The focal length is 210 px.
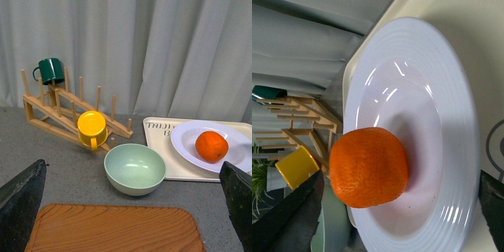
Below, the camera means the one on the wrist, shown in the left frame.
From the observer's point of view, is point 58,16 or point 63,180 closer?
point 63,180

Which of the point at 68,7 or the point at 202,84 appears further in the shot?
the point at 202,84

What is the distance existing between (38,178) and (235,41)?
2.301 feet

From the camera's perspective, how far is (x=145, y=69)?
0.652 m

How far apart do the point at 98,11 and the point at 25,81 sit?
283mm

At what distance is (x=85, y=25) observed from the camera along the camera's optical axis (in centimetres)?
60.3

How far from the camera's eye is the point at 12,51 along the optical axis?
642mm

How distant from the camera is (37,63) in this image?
66.2cm

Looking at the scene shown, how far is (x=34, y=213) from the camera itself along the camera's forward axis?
0.085 metres

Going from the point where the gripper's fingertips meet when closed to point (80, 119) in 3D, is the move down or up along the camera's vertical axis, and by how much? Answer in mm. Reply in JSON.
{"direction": "up", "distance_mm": 35}

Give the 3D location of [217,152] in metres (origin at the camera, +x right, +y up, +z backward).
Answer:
(0.228, -0.068, -0.536)

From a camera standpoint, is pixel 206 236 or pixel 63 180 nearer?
pixel 206 236

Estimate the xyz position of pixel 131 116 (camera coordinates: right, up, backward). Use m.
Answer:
(0.019, 0.032, -0.748)

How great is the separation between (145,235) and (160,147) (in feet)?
0.931

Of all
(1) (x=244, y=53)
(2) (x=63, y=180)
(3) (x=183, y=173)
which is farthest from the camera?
(1) (x=244, y=53)

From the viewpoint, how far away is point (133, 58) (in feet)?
2.137

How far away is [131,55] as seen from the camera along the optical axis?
2.097ft

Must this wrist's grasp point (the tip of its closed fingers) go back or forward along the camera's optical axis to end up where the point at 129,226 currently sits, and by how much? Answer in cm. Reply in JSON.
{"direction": "forward", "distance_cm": 28.0}

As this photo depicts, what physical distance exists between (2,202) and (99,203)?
386 mm

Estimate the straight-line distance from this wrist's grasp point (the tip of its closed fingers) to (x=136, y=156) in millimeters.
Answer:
422

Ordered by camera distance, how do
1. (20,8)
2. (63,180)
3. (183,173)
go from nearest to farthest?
(63,180) → (183,173) → (20,8)

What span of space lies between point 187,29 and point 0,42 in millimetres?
568

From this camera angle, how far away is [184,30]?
625mm

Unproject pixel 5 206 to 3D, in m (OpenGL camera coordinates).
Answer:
(-0.039, -0.026, -0.065)

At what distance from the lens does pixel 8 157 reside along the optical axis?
518mm

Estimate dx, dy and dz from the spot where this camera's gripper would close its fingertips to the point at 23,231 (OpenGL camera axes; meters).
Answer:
(-0.042, -0.021, 0.025)

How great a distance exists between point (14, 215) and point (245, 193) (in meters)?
0.087
